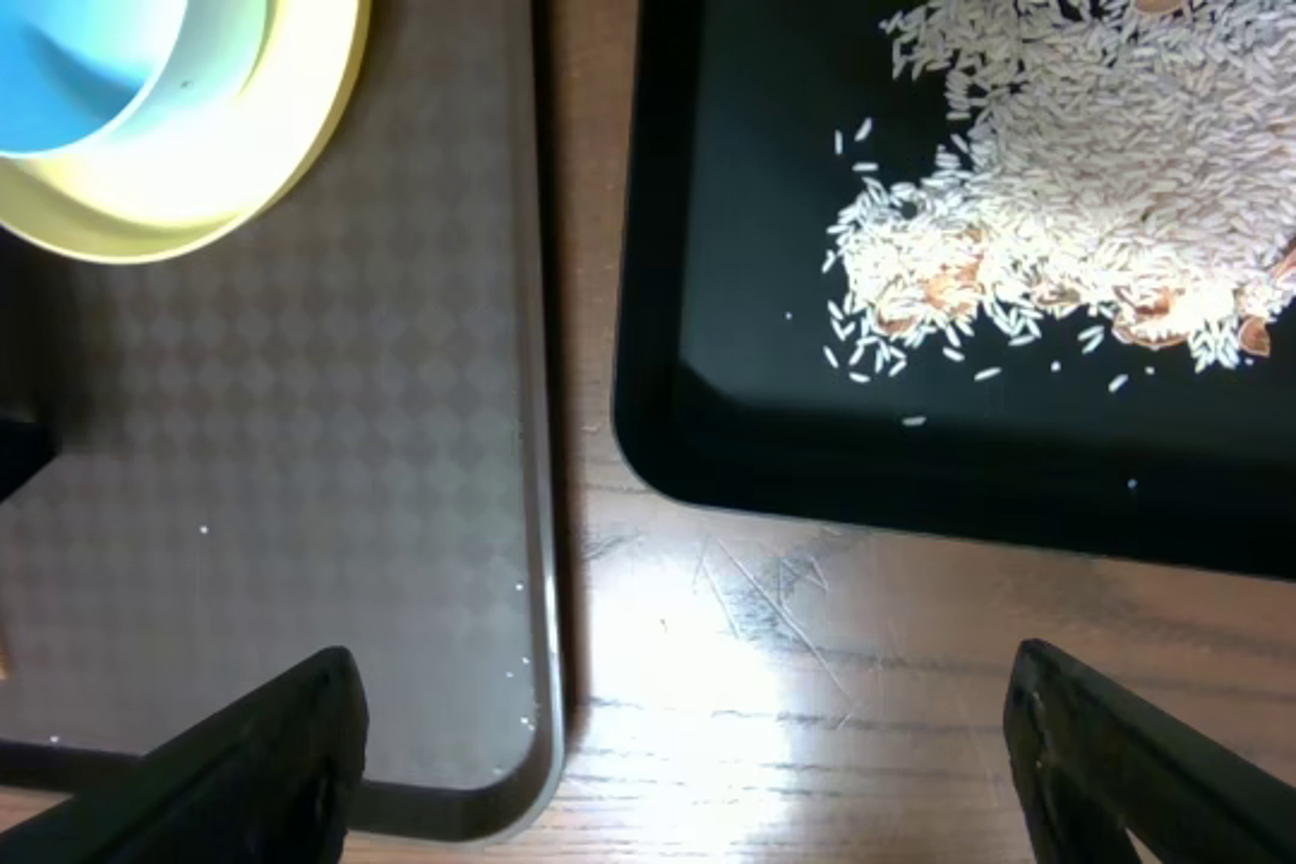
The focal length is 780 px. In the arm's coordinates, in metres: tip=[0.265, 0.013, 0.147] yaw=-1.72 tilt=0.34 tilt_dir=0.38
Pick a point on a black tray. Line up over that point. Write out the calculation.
Black tray: at (1261, 469)
Spot straight below the gripper: (755, 489)
Error right in the picture ≈ 0.143 m
Error up in the picture ≈ 0.007 m
Picture right, in the arm's axes = (cos(yaw), sin(yaw)) = (cos(-1.72), sin(-1.72)) = (-0.149, -0.989)
Picture up, in the arm's axes = (-sin(yaw), cos(yaw)) = (0.989, -0.149)
Move = error right * picture right + error up * picture up = 0.143 * (-0.149, -0.989) + 0.007 * (0.989, -0.149) = (-0.014, -0.142) m
Target = tip + move = (0.265, 0.013) + (-0.014, -0.142) = (0.251, -0.129) m
Distance to move = sqrt((-0.014)^2 + (-0.142)^2) = 0.143 m
Lined up before the move (within 0.02 m)? 0.143 >= 0.02, so no
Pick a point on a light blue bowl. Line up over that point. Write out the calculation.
Light blue bowl: at (34, 70)
Spot straight below the gripper: (755, 489)
Error right in the picture ≈ -0.243 m
Error up in the picture ≈ 0.130 m
Picture right, in the arm's axes = (cos(yaw), sin(yaw)) = (cos(-1.72), sin(-1.72)) = (-0.149, -0.989)
Picture up, in the arm's axes = (-sin(yaw), cos(yaw)) = (0.989, -0.149)
Move = error right * picture right + error up * picture up = -0.243 * (-0.149, -0.989) + 0.130 * (0.989, -0.149) = (0.165, 0.221) m
Target = tip + move = (0.265, 0.013) + (0.165, 0.221) = (0.430, 0.234) m
Distance to move = sqrt(0.165^2 + 0.221^2) = 0.276 m
Lined up before the move (within 0.02 m)? 0.276 >= 0.02, so no
